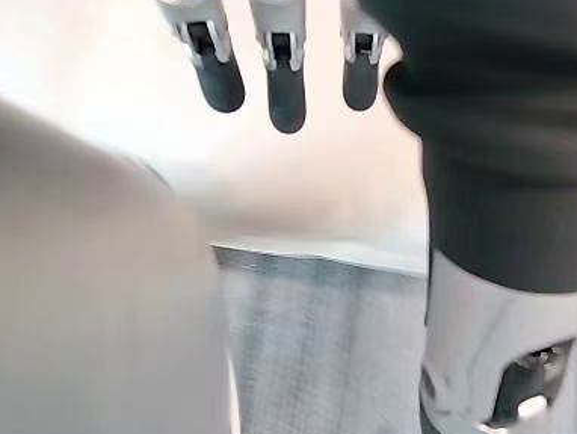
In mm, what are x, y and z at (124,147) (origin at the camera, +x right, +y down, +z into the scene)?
(-78, -34, 239)

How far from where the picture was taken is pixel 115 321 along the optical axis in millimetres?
184

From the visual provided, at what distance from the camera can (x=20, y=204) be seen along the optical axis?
17.6 centimetres

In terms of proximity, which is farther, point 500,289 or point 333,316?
point 333,316

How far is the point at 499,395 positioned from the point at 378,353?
0.520 metres

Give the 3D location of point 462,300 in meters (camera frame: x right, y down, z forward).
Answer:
(0.045, 0.021, 0.113)

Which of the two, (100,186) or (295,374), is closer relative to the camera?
(100,186)

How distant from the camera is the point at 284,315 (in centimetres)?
61.9

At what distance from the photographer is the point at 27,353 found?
0.484 ft

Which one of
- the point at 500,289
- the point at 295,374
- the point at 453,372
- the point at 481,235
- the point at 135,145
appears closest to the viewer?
the point at 481,235

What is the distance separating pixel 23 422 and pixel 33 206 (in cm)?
7.1

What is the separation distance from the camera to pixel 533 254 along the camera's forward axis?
70 millimetres

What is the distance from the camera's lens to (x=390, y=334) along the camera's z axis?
0.642 m

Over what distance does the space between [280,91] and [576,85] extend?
0.141 meters

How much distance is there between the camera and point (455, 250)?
0.079 m

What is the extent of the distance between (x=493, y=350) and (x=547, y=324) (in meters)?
0.018

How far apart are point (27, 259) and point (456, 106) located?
12.1 cm

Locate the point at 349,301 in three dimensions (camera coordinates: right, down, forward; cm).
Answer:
(8.7, 11.8, 63.9)

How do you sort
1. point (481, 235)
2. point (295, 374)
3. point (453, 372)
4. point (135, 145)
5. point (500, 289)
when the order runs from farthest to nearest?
point (295, 374) → point (135, 145) → point (453, 372) → point (500, 289) → point (481, 235)

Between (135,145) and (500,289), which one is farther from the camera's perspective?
(135,145)

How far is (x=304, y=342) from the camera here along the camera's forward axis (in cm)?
61.9

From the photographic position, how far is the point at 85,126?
9.21 inches
